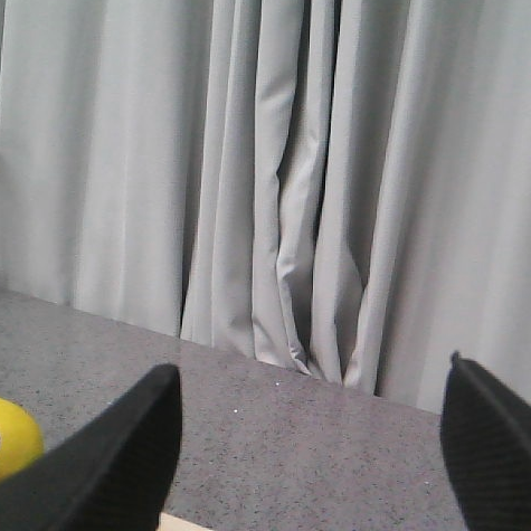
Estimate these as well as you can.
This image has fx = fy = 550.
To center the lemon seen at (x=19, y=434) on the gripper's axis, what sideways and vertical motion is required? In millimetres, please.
207 mm to the left, 184 mm down
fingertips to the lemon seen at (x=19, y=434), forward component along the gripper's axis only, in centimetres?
22.0 cm
